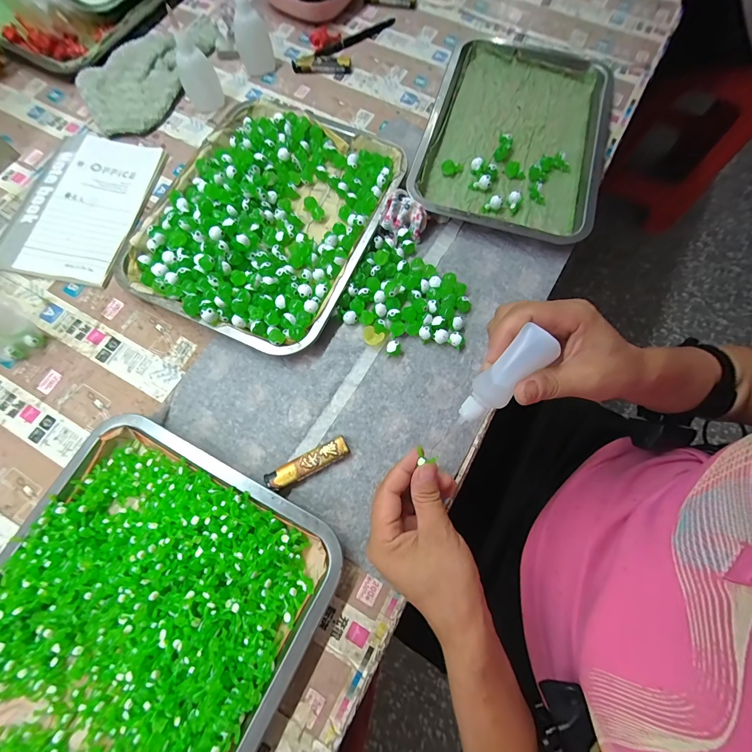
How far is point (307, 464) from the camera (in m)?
0.31
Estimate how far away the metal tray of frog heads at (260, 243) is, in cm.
38.5
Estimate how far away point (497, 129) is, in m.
0.40
